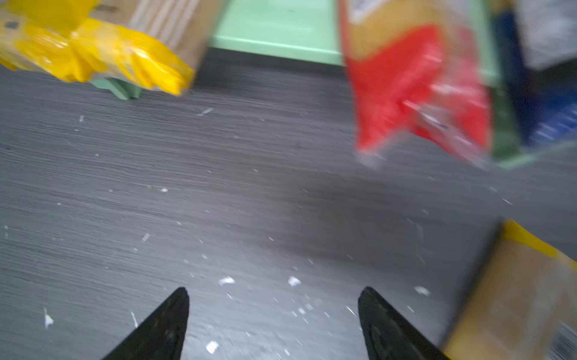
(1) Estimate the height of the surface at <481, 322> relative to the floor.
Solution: 1.9 cm
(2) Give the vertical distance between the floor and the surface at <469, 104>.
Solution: 16.0 cm
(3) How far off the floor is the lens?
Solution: 24.5 cm
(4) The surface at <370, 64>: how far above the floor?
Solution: 15.2 cm
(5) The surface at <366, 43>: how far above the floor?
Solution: 15.2 cm
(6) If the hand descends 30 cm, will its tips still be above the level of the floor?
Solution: No
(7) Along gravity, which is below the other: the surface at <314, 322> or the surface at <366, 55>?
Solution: The surface at <314, 322>
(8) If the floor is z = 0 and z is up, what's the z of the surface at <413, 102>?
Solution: 15.7 cm
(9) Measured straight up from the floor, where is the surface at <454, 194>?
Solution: 0.0 cm
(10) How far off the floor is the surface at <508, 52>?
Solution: 13.3 cm
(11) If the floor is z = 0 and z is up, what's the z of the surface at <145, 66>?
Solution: 15.1 cm
